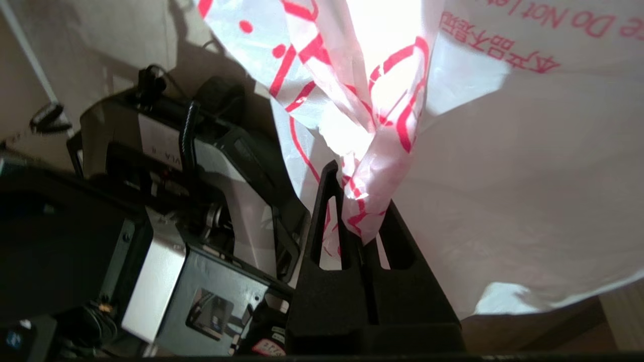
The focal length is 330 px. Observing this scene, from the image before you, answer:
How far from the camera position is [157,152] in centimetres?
58.5

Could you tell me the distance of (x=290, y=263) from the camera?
762 mm

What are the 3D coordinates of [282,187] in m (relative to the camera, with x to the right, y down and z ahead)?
(-0.084, 0.012, 0.671)

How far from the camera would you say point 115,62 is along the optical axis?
2.735ft

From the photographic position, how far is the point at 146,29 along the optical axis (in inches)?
29.35

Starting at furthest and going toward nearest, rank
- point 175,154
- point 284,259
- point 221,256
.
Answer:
point 284,259, point 175,154, point 221,256

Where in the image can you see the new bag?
[452,125]

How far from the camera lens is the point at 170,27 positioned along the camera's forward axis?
2.376 feet

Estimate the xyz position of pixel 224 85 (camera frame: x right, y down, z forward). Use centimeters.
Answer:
(-21.5, -21.1, 70.4)

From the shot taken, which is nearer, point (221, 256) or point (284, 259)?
point (221, 256)

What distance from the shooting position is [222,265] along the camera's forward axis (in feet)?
1.361

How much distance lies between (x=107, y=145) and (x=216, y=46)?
12.07 inches

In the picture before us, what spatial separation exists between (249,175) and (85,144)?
1.175 feet

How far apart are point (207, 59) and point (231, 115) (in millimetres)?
163

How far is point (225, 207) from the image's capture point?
2.145ft

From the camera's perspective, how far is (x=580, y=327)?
82.6 cm

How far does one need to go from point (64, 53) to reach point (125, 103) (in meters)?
0.500

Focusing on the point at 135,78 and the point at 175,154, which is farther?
the point at 135,78
